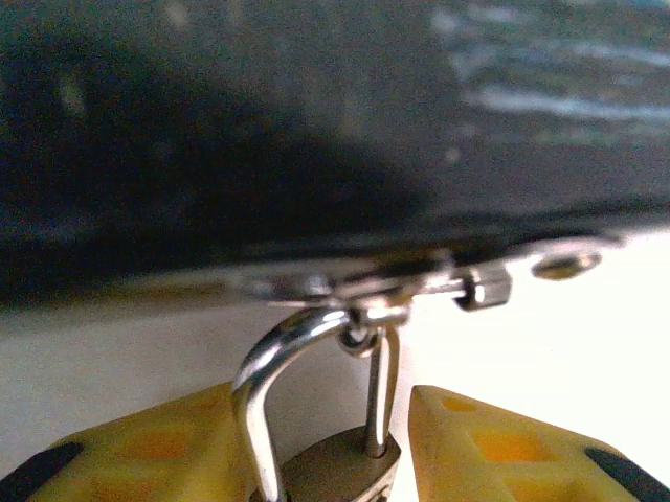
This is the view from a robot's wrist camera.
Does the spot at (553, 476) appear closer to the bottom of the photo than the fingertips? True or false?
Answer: true
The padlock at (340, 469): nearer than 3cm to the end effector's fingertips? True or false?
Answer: true
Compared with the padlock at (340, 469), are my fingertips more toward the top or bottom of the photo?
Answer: top
